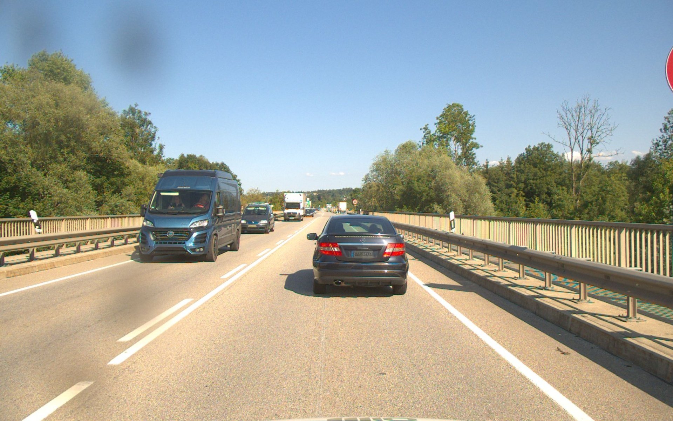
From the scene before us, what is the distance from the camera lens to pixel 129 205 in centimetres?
4564

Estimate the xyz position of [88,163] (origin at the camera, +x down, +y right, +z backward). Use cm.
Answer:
(-339, -2066, -4612)

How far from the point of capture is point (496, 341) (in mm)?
6555

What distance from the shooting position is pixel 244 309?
856cm

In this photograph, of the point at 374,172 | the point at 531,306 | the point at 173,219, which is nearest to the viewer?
the point at 531,306

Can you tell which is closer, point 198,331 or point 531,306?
point 198,331

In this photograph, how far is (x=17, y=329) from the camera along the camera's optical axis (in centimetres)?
712

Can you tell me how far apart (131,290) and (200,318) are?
10.5 feet

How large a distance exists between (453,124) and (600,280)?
72.1 m

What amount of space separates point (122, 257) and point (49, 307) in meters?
9.27

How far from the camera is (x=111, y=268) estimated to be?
14.3 metres

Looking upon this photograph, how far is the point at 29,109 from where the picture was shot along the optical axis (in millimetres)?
39266

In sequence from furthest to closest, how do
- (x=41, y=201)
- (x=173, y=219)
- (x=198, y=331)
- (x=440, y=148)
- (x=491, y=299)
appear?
(x=440, y=148), (x=41, y=201), (x=173, y=219), (x=491, y=299), (x=198, y=331)

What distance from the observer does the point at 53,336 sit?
671cm

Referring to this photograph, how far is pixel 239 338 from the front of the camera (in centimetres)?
680

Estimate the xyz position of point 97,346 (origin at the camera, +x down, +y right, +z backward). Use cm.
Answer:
(145, -267, -619)

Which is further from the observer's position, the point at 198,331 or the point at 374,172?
the point at 374,172

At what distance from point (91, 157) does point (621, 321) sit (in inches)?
1723

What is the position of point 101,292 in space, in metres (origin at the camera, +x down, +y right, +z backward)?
(1.49, -4.42, -10.39)

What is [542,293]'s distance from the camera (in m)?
8.99

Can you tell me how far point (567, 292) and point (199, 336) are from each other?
5.74 meters

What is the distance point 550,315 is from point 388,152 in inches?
2430

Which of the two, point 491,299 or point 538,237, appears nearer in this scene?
point 491,299
